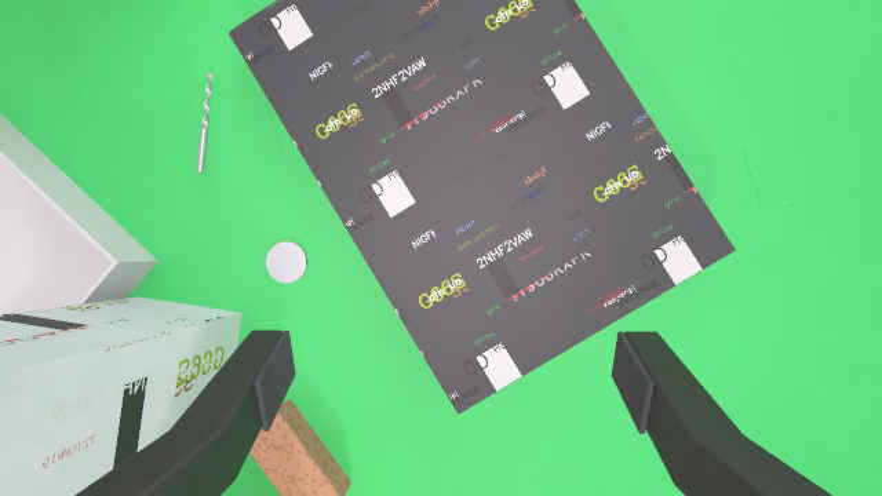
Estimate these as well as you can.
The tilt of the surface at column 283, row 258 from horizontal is 0°.
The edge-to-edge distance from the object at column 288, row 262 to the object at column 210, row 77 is 0.054 m.
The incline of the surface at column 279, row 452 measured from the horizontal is 0°.
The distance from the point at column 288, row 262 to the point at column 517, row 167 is 0.125 m.
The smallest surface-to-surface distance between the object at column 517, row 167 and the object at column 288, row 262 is 0.029 m.
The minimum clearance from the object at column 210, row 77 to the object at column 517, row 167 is 0.022 m.
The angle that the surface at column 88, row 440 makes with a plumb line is 0°.
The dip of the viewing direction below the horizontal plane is 86°.
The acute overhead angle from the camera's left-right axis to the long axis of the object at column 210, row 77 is 84°.
